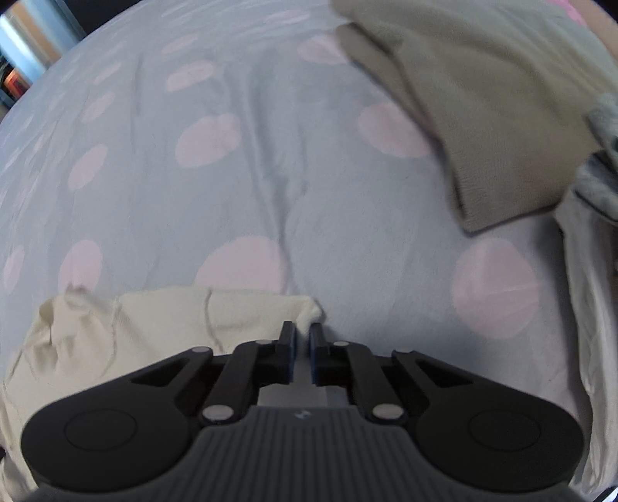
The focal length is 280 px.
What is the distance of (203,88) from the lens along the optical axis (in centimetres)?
27.8

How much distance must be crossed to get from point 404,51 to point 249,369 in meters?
0.243

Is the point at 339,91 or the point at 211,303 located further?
the point at 339,91

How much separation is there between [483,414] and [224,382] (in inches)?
2.53

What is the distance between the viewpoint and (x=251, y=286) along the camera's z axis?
0.189m

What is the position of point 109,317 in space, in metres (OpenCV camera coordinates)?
(-0.151, 0.045, 0.184)

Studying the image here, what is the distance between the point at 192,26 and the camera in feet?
1.221

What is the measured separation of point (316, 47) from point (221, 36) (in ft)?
0.576

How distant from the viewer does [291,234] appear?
198 mm

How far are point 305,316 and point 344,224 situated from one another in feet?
0.233

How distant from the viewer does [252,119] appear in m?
0.243

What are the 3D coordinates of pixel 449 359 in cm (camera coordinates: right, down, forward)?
(8.9, 6.1, 15.5)

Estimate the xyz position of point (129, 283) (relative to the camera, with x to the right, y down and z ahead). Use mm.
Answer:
(-142, 19, 205)

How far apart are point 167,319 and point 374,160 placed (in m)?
0.191

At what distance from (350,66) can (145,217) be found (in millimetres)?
255

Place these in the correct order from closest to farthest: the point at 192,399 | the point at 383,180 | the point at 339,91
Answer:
the point at 192,399
the point at 383,180
the point at 339,91

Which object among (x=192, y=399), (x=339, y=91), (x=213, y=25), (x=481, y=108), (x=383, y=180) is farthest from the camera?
(x=213, y=25)

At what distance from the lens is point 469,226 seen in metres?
0.169

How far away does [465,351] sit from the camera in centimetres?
15.5

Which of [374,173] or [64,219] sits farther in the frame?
[64,219]

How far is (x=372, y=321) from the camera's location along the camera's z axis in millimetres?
171

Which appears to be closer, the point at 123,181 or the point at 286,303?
the point at 286,303

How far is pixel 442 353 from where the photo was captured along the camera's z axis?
0.157m
